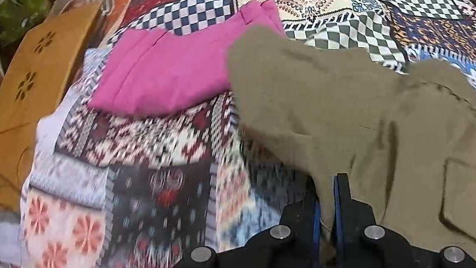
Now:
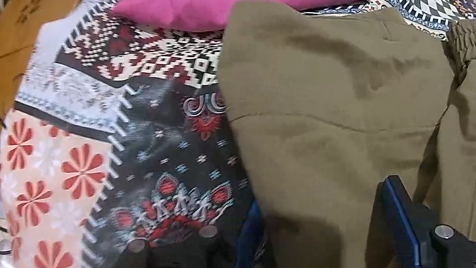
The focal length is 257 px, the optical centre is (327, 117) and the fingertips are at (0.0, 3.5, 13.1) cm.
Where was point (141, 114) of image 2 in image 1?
[121, 191]
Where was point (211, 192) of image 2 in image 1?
[171, 246]
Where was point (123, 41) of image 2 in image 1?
[102, 129]
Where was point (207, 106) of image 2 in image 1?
[165, 184]
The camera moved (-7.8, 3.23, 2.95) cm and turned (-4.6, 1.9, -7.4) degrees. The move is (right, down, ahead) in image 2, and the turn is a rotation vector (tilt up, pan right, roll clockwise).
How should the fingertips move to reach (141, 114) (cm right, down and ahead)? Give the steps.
Same point in image 1: (121, 191)
Lens distortion: too large to triangulate
Estimated depth ≈ 14.6 cm
Right of the camera ≈ -13.1 cm
Down from the camera ≈ -0.2 cm
Offset = (right, down, depth) - fingertips = (-13.1, -0.2, 14.6) - (0.0, 3.5, 13.1) = (-13.1, -3.7, 1.5) cm
Between the fingers? no
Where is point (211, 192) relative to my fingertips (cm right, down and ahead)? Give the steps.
Same point in image 1: (171, 246)
Lens distortion: too large to triangulate
Estimated depth ≈ 13.7 cm
Right of the camera ≈ -6.9 cm
Down from the camera ≈ 4.5 cm
Offset = (right, down, depth) - fingertips = (-6.9, 4.5, 13.7) - (0.0, 3.5, 13.1) = (-6.9, 1.0, 0.6) cm
Between the fingers? no
